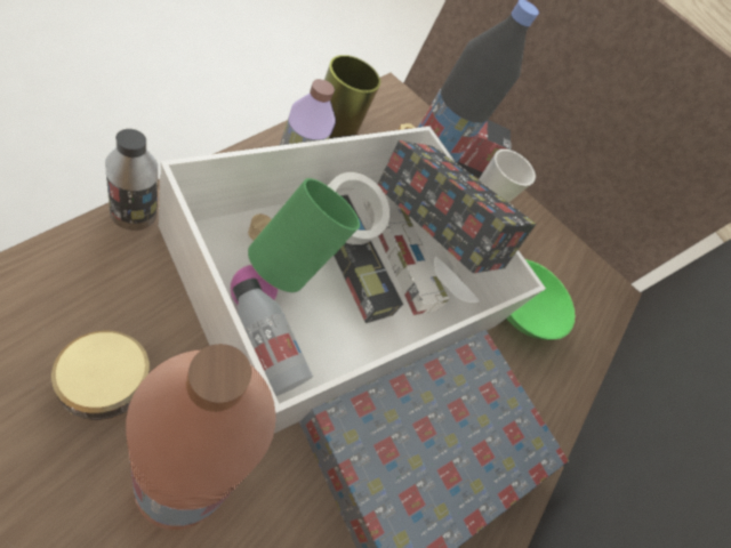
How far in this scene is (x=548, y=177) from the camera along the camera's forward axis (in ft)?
3.386

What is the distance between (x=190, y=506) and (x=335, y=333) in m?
0.323

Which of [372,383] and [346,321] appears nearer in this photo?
[372,383]

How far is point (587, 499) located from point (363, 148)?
20.74 inches

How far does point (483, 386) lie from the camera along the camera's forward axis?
60.1 centimetres

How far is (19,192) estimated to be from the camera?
128.0 cm

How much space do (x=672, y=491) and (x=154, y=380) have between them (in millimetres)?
471

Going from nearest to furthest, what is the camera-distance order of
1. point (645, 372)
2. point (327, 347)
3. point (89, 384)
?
point (89, 384) → point (327, 347) → point (645, 372)

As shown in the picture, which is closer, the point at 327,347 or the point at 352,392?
the point at 352,392

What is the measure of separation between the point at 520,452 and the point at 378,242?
349 millimetres

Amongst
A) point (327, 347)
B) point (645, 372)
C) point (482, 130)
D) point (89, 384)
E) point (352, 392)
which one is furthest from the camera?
point (482, 130)

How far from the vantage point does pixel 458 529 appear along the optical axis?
1.631 feet

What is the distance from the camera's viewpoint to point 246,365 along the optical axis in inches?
9.49

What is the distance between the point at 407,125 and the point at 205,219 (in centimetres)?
43.1

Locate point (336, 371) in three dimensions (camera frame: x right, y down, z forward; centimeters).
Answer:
(-3.6, 12.2, 59.6)

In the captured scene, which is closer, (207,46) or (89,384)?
(89,384)

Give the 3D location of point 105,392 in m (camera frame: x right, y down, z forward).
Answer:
(-0.251, 0.114, 0.462)

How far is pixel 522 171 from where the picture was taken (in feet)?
2.663

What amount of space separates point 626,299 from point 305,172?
63.8 centimetres

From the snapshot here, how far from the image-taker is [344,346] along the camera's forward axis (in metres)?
0.619

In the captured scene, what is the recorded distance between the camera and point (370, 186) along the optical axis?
0.676 metres

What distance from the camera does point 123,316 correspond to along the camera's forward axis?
1.770ft

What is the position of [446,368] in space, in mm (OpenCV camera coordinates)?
(100, 117, 595)
